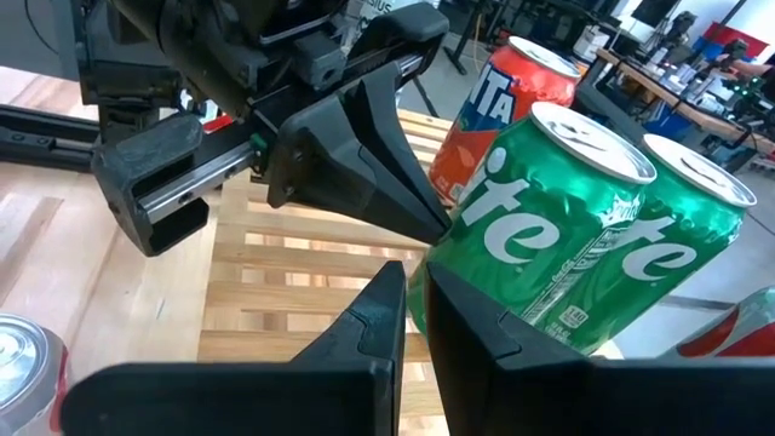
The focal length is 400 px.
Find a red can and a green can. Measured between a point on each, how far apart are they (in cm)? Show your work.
Red can: at (739, 337), depth ≈ 13.6 cm
Green can: at (545, 212), depth ≈ 14.0 cm
Difference across the image ≈ 7.9 cm
Depth difference = 14.0 − 13.6 = 0.4 cm
Distance = √(difference across the image² + depth difference²) = √(7.9² + 0.4²) = 7.9 cm
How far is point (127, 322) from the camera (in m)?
0.325
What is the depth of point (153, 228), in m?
0.146
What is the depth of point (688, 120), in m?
2.611
